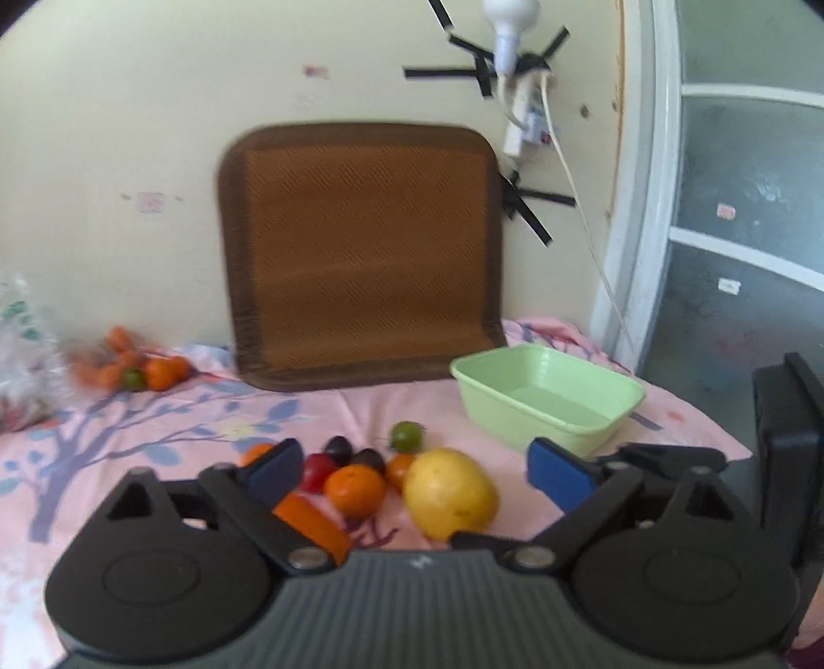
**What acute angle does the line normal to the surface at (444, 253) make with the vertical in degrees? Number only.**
88

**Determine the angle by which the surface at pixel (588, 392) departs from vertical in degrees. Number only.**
13

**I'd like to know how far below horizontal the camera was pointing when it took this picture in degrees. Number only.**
17

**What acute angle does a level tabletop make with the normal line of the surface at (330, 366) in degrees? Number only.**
82

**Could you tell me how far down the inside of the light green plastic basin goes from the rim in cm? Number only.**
5

